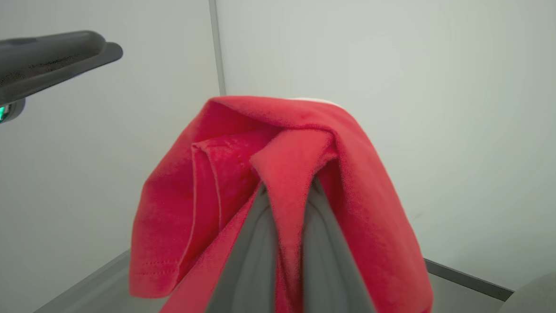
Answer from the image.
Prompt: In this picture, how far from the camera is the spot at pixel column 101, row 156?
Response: around 62.2 cm

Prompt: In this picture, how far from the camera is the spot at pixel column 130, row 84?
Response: around 66.2 cm

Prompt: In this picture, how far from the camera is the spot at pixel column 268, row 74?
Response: around 80.0 cm

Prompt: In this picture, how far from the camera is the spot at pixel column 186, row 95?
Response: around 81.7 cm

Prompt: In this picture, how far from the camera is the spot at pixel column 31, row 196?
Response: around 51.0 cm

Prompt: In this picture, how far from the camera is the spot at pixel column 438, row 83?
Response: around 53.8 cm

